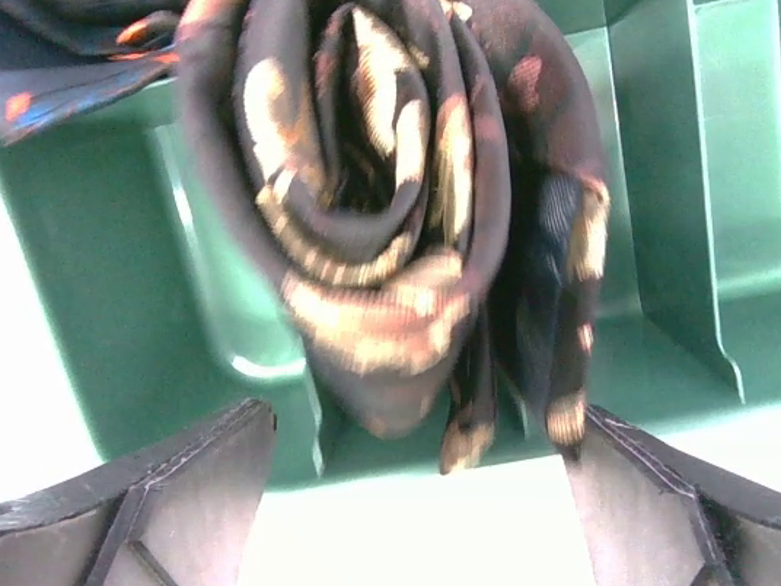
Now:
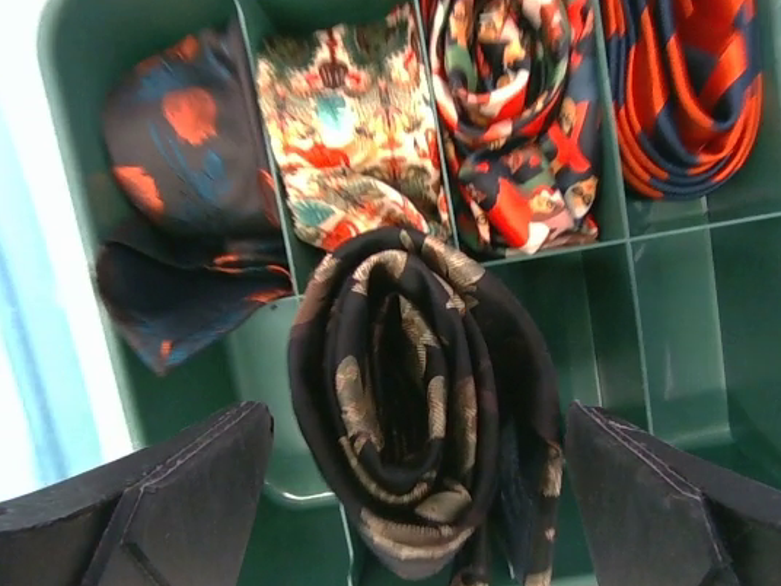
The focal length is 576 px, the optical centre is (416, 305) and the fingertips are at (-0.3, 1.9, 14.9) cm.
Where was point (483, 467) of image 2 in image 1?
[483, 223]
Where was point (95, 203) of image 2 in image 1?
out of view
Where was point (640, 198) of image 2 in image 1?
out of view
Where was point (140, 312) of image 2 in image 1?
out of view
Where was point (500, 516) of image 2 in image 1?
[510, 335]
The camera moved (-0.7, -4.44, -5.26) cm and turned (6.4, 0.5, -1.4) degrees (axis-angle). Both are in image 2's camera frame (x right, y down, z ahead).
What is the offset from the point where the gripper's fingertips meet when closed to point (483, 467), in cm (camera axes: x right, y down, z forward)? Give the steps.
Same point in image 1: (483, 223)
Lens distortion: small
Corrected for the turn = (483, 223) rotated by (-6.4, -0.5, 1.4) degrees = (478, 290)
Shift in y = 290 - 467 = -177 px
Pixels from centre = 290 - 305 = -15 px
Depth = (focal length * move down - pixels from centre * move ahead) / shift = (576 * (-4.44) - (-15) * (-5.26)) / (-177) = (-2557.44 - 78.9) / (-177) = -2636.34 / (-177) = 14.9 cm
Right of the camera = (x - centre x) * depth / focal length = (483 - 416) * 14.9 / 576 = 1.7 cm
Down from the camera = (y - centre y) * depth / focal length = (467 - 305) * 14.9 / 576 = 4.2 cm
Offset = (right, down, depth) - fingertips = (1.7, 4.2, 14.9) - (-0.3, 1.9, 14.9) = (2.0, 2.3, 0.0) cm
If I closed now, would that point be between the fingertips? maybe
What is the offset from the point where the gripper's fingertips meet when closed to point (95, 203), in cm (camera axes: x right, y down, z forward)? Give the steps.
Same point in image 1: out of view, so can't triangulate
Depth ≈ 19.7 cm
Right of the camera = (x - centre x) * depth / focal length = (95 - 416) * 19.7 / 576 = -11.0 cm
Down from the camera = (y - centre y) * depth / focal length = (203 - 305) * 19.7 / 576 = -3.5 cm
Offset = (right, down, depth) - fingertips = (-11.0, -3.5, 19.7) - (-0.3, 1.9, 14.9) = (-10.7, -5.4, 4.8) cm
If I closed now, would that point be between the fingertips? no
